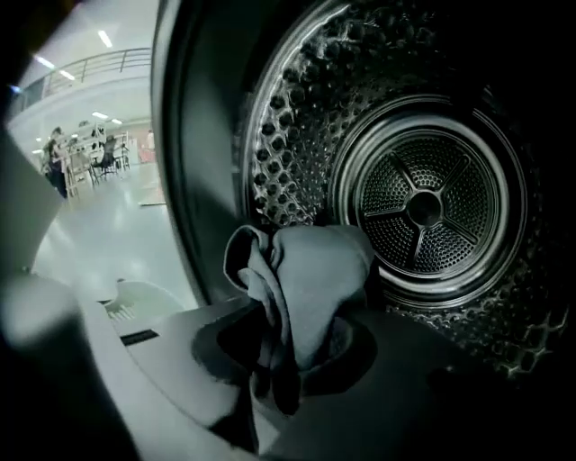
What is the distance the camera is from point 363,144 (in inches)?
12.49

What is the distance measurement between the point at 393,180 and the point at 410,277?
0.981 feet

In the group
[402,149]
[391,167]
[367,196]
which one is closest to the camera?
[402,149]

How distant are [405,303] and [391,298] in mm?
51

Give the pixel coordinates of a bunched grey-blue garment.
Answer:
[310,279]

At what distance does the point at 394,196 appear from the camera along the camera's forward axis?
33.8 centimetres

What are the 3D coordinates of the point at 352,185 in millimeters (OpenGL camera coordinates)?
(201, 130, -395)

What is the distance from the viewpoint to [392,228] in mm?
361

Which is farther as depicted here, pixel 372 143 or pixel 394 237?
pixel 394 237

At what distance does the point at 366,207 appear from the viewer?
1.318 ft

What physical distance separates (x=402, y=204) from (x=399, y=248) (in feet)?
0.433

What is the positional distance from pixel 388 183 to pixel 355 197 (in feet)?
0.366

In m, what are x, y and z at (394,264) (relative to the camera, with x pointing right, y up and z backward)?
(0.337, -0.117, -0.359)

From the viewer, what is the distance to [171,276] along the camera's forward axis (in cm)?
48.7

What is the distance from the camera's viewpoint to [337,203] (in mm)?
423

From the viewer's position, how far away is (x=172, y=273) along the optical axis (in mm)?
502

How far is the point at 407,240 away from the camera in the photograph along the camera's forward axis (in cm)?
32.9

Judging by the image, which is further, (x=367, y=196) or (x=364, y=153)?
(x=367, y=196)
